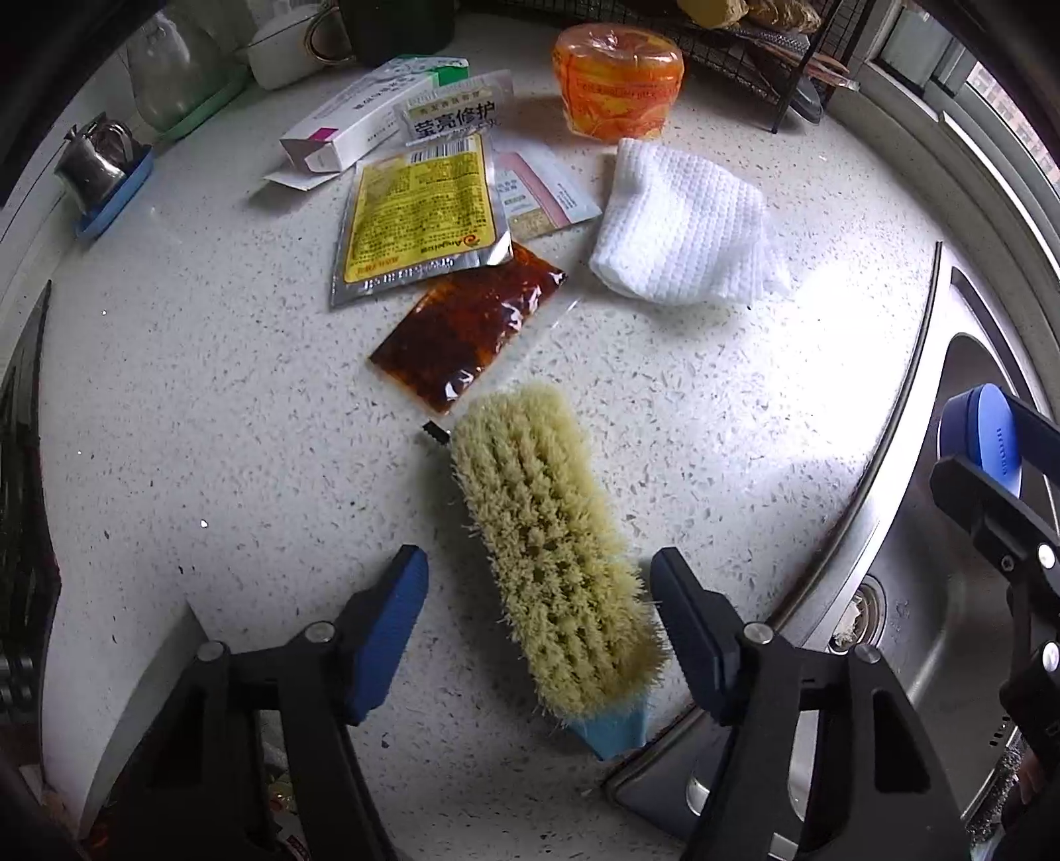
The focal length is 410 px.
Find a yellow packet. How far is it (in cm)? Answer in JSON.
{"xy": [418, 222], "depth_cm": 14.2}
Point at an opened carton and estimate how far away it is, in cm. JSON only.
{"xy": [371, 113], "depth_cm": 14.2}
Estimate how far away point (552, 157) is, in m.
0.16
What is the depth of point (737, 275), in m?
0.12
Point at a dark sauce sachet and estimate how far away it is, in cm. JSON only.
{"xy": [468, 328], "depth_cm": 13.4}
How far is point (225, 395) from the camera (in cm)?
13.4
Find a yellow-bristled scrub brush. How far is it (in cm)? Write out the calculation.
Location: (550, 550)
Opposite edges: (498, 591), (625, 539)
Size in pixels = sqrt((625 - 498)^2 + (591 - 539)^2) = 137 px
Actual size: about 3.3 cm
Depth = focal length * actual size / size in pixels = 410 * 3.3 / 137 = 9.9 cm
